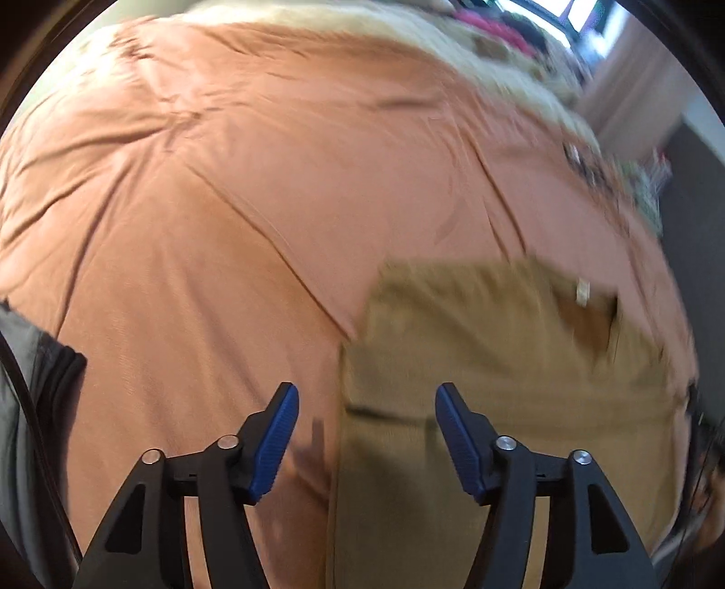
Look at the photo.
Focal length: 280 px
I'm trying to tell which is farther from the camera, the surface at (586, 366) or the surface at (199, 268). The surface at (586, 366)
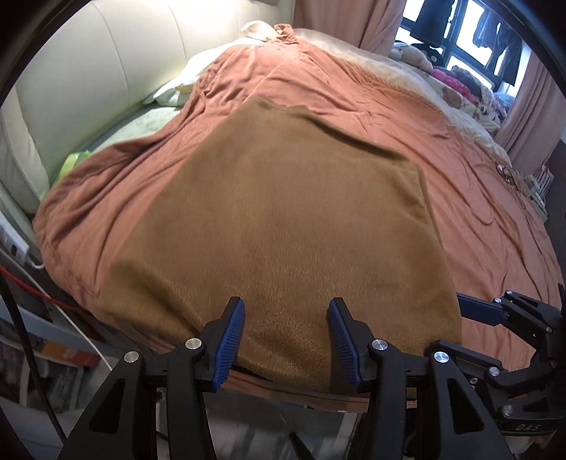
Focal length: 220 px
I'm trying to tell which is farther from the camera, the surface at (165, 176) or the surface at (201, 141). The surface at (201, 141)
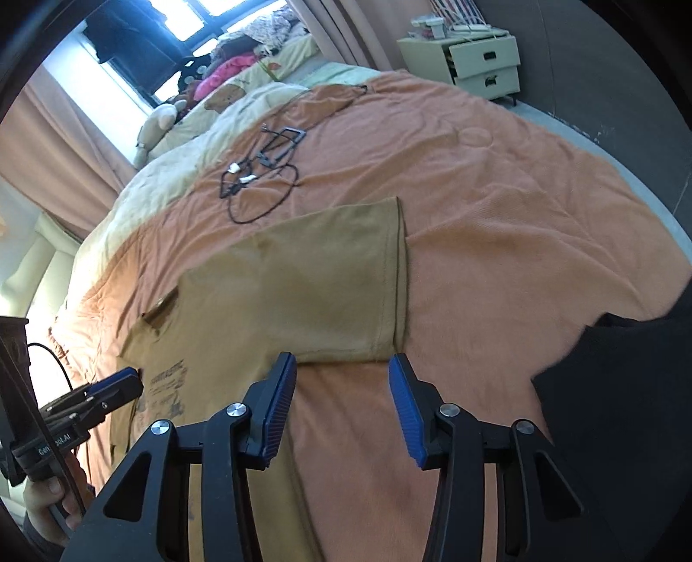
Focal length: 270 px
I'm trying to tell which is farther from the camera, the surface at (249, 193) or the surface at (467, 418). The surface at (249, 193)
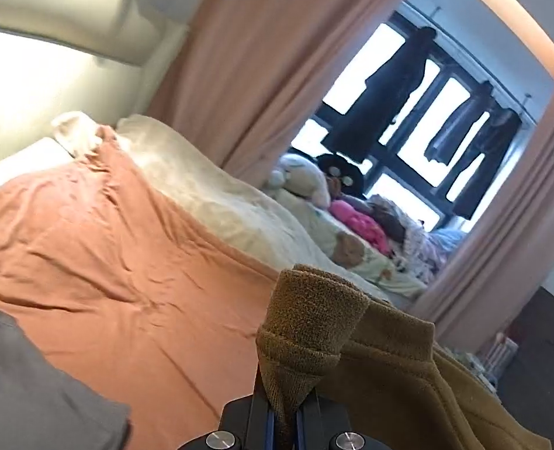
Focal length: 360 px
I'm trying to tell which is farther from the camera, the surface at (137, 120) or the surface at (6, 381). The surface at (137, 120)
